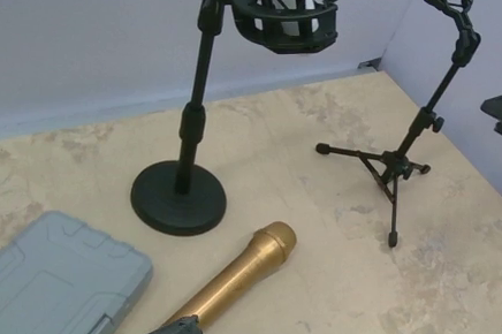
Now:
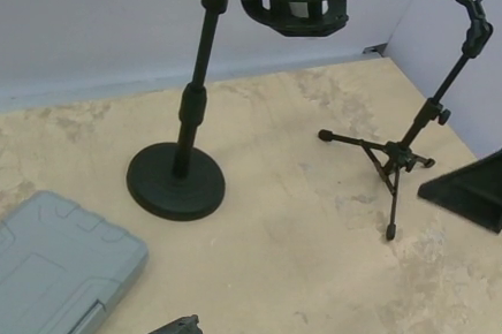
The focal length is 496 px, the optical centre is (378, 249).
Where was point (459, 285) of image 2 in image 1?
[460, 290]
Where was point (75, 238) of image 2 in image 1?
[82, 255]
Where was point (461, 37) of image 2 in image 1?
[450, 48]
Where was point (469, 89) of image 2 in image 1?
[461, 97]
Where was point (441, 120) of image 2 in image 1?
[435, 128]
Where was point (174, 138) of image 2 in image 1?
[175, 156]
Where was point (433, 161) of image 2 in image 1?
[429, 167]
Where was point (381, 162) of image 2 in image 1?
[379, 172]
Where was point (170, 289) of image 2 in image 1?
[175, 302]
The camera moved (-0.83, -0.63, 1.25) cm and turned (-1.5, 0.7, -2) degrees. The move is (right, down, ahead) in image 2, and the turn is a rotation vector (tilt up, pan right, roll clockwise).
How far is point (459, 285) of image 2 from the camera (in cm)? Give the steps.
In image 1: (460, 290)
Lens distortion: small
Without the rotation = (460, 290) rotated by (1.5, -0.7, 2) degrees = (452, 280)
Disparity in x = 452 - 459 = -7 px, too small to triangulate
Estimated depth ≈ 70.6 cm
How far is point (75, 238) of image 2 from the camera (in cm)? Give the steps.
In image 1: (82, 255)
Lens distortion: small
Without the rotation = (82, 255) rotated by (1.5, -0.7, 2) degrees = (74, 231)
Disparity in y = 231 - 238 = -7 px, too small to triangulate
Estimated depth ≈ 45.1 cm
